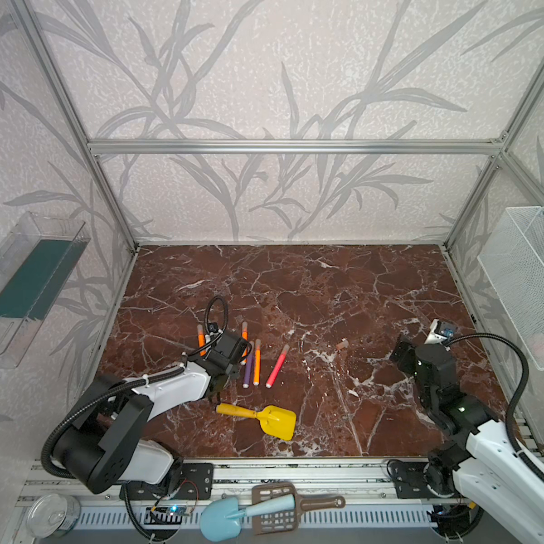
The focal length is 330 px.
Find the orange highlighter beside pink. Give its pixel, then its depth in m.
(257, 355), 0.945 m
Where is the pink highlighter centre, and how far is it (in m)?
(272, 378), 0.908 m
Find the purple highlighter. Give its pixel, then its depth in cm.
(250, 363), 92.6 cm
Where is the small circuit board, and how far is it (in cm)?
(172, 509), 72.1 cm
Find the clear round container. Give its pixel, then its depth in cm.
(53, 516), 66.7 cm
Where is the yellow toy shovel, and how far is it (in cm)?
(277, 421), 82.4 cm
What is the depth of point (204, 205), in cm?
115.6
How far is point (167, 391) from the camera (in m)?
0.533
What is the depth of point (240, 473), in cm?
77.4
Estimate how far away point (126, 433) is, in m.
0.435
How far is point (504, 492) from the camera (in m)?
0.568
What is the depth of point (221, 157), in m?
1.016
